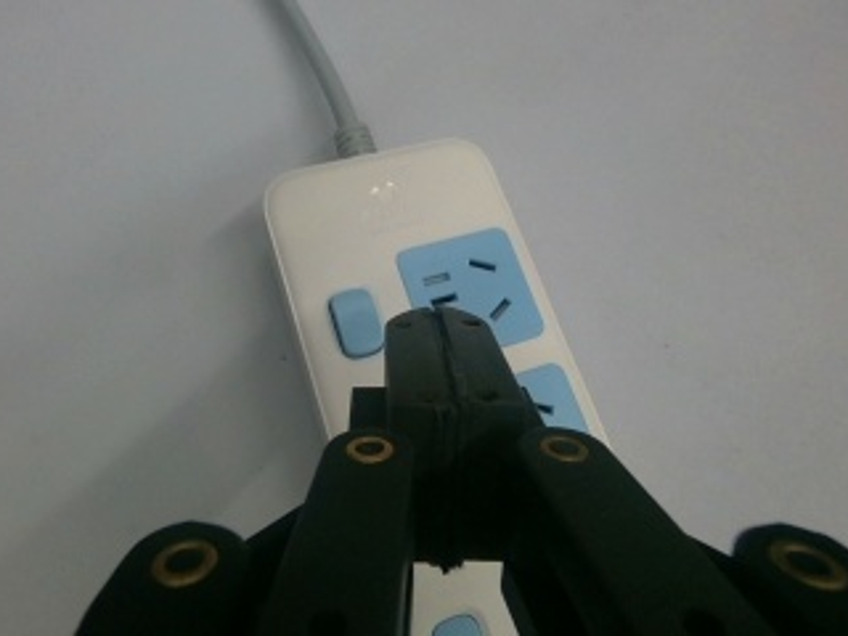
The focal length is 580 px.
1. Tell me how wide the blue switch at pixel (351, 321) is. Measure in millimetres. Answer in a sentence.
Width-wise, the blue switch at pixel (351, 321) comes in at 12 millimetres.
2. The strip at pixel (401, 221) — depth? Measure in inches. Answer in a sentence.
The strip at pixel (401, 221) sits 6.5 inches from the camera.
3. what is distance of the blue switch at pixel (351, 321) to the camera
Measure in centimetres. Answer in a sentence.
In this image, the depth of the blue switch at pixel (351, 321) is roughly 15.3 centimetres.
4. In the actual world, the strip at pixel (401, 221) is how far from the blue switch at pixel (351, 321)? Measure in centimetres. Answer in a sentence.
The strip at pixel (401, 221) and the blue switch at pixel (351, 321) are 3.4 centimetres apart.
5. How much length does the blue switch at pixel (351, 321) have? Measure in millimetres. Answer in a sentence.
The object referred to as the blue switch at pixel (351, 321) is roughly 19 millimetres long.
